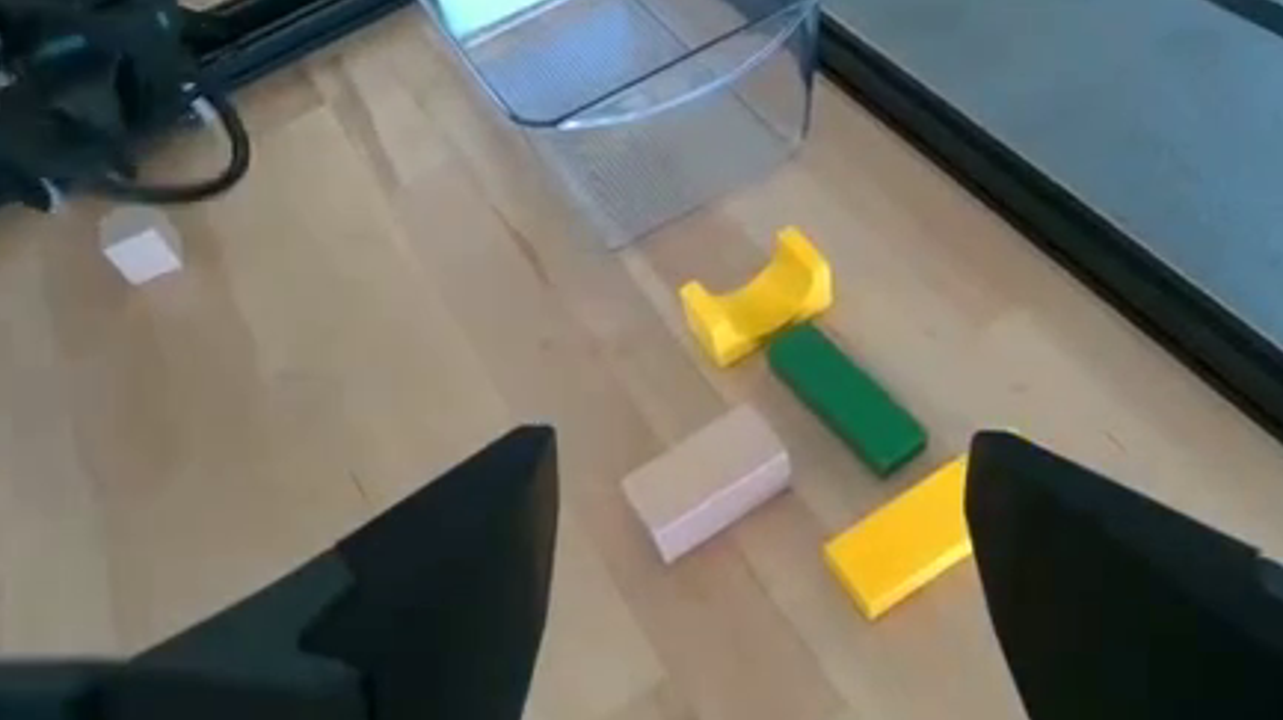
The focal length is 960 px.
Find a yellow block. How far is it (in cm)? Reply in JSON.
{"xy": [899, 543], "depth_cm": 34.6}
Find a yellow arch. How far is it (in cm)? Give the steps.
Pixel: (757, 300)
Endpoints: (691, 334), (826, 259)
Size in the image = √((826 − 691)² + (334 − 259)²) = 154 px
Real size ≈ 6.7 cm
Depth = focal length × real size ÷ size in the image = 960 × 6.7 ÷ 154 = 41.8 cm
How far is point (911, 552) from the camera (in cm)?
34.4
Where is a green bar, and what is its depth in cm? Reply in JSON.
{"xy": [845, 401], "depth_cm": 38.9}
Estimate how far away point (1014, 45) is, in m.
1.730
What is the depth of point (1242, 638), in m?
0.062
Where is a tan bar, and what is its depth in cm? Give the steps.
Pixel: (706, 487)
Endpoints: (642, 524), (777, 437)
Size in the image = √((777 − 642)² + (524 − 437)²) = 161 px
Real size ≈ 6.1 cm
Depth = focal length × real size ÷ size in the image = 960 × 6.1 ÷ 161 = 36.4 cm
